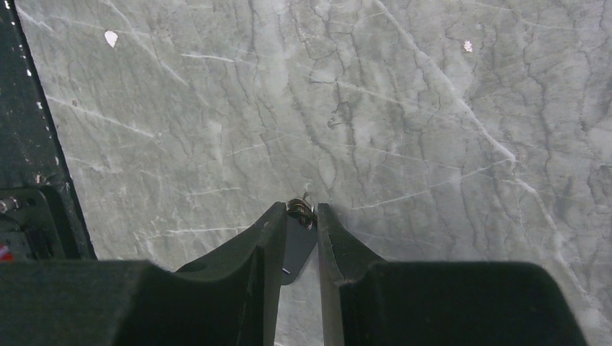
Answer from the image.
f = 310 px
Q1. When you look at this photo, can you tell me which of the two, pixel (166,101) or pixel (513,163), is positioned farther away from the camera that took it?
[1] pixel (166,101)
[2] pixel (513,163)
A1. 1

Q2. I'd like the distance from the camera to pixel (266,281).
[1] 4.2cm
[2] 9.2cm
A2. 2

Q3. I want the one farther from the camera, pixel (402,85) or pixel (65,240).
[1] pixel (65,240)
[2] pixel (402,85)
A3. 1

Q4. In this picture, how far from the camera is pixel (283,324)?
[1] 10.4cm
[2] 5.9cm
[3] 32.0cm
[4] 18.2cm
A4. 4

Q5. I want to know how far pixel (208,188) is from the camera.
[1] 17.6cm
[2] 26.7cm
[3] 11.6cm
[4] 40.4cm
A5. 1

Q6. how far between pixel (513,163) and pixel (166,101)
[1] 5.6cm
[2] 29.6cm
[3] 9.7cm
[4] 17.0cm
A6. 4

